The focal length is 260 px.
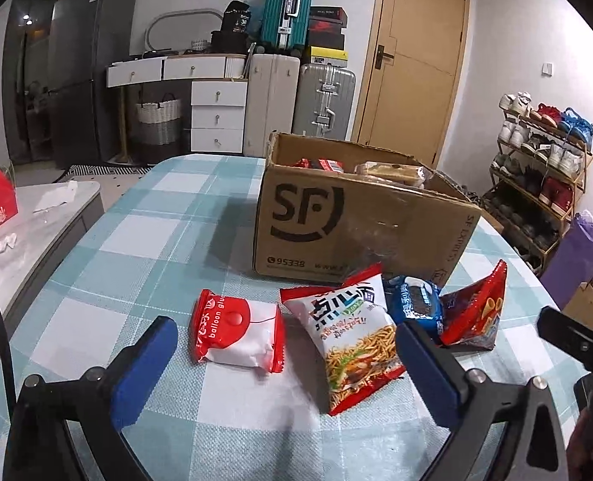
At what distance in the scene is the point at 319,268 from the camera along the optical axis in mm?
254

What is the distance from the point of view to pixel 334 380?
0.157 metres

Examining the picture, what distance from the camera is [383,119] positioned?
257.3 centimetres

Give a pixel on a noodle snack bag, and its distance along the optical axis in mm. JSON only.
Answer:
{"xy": [353, 333], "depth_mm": 175}

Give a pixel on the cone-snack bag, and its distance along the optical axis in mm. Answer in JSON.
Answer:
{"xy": [475, 312], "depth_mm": 191}

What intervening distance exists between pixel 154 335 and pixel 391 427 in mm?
170

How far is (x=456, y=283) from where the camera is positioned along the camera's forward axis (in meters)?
0.299

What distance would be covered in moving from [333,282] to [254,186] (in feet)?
0.786

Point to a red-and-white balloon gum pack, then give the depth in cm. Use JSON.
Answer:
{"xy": [237, 333], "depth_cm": 17.8}

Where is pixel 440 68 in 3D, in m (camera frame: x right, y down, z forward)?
(1.698, -2.015, 2.175)

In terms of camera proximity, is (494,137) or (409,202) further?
(494,137)

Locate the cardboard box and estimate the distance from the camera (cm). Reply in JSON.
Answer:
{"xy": [357, 227], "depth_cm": 22.9}

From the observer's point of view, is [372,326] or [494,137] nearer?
[372,326]

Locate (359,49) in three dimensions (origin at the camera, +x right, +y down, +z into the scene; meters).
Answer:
(0.673, -1.995, 2.103)

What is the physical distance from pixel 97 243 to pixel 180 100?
1.792 metres

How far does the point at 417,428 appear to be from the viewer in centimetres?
14.1

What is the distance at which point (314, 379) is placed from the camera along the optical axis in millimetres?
175

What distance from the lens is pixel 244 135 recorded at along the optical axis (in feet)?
5.560

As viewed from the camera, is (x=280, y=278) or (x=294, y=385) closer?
(x=294, y=385)

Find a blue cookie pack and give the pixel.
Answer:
[415, 304]

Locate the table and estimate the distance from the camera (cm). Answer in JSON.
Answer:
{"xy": [132, 249], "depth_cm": 24.9}

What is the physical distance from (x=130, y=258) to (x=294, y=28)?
197.5 centimetres

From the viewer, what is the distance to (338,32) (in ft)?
4.893
